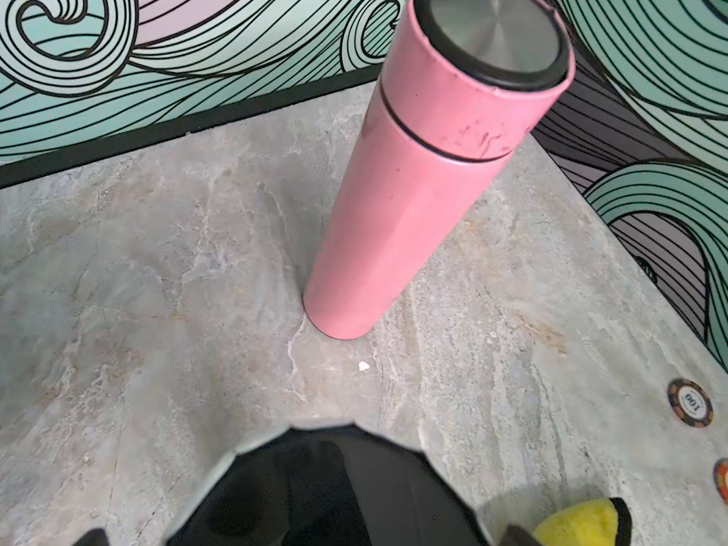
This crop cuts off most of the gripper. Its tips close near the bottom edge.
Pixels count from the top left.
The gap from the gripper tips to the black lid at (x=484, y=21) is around 161mm.
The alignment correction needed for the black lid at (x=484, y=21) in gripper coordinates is 61mm to the right and 107mm up.
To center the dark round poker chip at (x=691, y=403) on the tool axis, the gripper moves 342mm to the right and 145mm down.
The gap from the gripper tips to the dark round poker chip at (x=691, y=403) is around 434mm.
